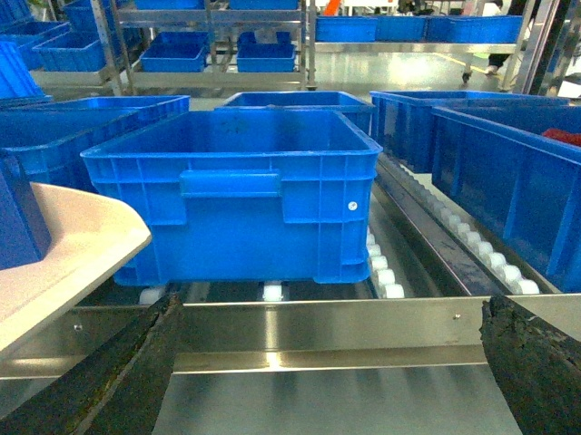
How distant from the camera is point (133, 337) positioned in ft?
0.26

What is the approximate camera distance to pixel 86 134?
516 millimetres

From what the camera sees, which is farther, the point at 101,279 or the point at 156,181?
the point at 156,181

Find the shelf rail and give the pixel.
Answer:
(318, 327)

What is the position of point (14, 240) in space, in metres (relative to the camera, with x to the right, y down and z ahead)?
(-0.214, 0.012, 0.273)

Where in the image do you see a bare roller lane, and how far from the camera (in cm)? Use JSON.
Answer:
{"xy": [473, 238], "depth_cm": 57.1}

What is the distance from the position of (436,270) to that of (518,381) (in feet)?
1.39

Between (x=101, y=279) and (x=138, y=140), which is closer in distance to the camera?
(x=101, y=279)

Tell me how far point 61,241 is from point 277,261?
22.1 centimetres

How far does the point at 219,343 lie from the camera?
0.41 metres

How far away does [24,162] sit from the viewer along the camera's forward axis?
0.42 meters

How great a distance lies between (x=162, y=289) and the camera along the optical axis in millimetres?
450

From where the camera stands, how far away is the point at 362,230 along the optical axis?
421 mm

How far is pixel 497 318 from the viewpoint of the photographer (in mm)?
91

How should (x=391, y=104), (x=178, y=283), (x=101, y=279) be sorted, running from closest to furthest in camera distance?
(x=101, y=279) < (x=178, y=283) < (x=391, y=104)

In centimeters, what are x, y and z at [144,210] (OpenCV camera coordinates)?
(-17.0, -1.5, 40.4)

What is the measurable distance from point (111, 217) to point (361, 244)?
26.5 centimetres

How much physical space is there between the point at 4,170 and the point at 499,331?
1.058 feet

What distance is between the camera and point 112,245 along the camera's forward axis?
11.78 inches
